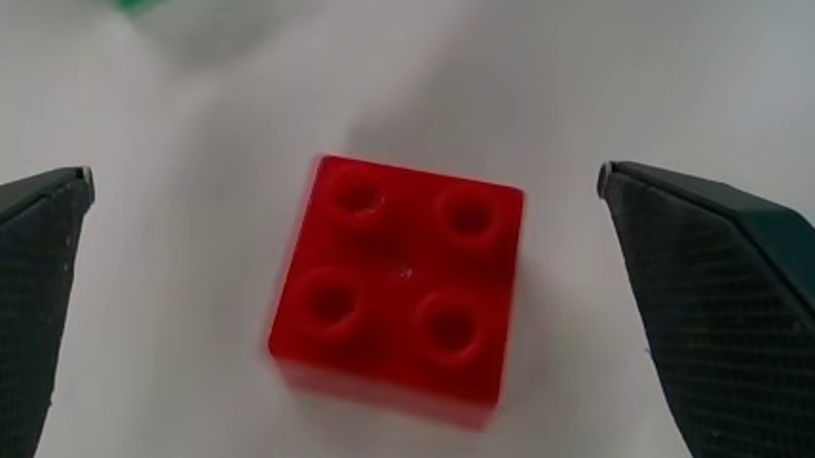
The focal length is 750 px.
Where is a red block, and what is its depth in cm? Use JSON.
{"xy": [405, 282], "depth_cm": 10.1}
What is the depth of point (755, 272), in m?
0.070
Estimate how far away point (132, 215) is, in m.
0.128
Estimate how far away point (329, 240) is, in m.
0.106
